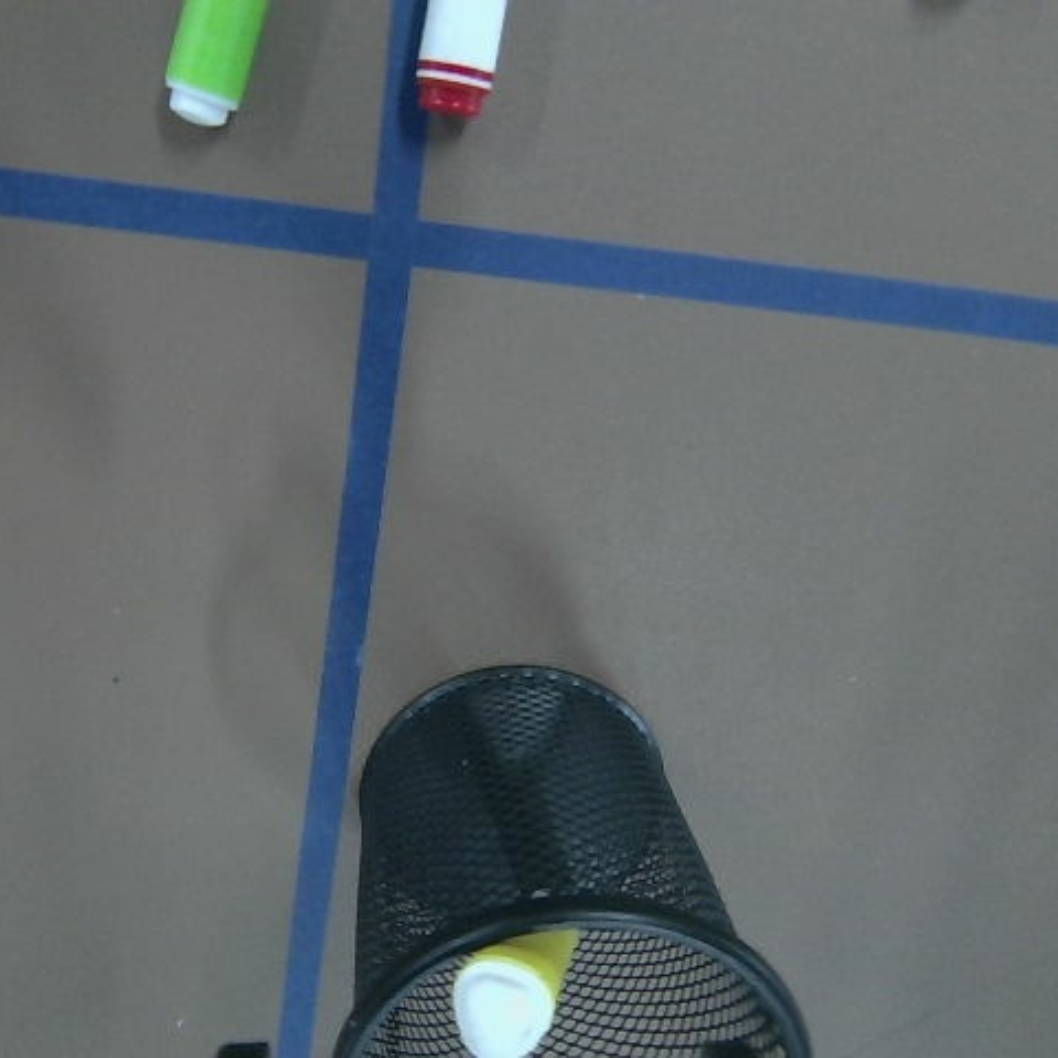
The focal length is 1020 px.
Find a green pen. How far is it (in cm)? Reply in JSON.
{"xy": [219, 31], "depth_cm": 20.1}
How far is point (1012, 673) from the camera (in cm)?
26.8
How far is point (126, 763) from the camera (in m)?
0.27
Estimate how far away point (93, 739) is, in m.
0.27
